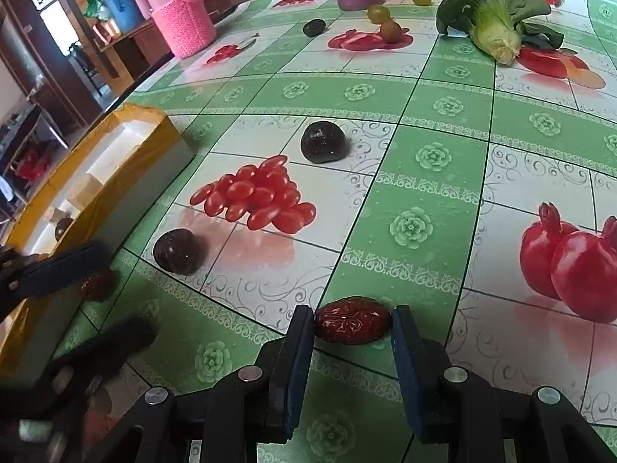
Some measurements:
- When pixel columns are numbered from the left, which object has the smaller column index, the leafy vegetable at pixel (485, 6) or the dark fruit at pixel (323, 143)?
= the dark fruit
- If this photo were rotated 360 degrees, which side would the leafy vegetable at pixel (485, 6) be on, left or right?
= right
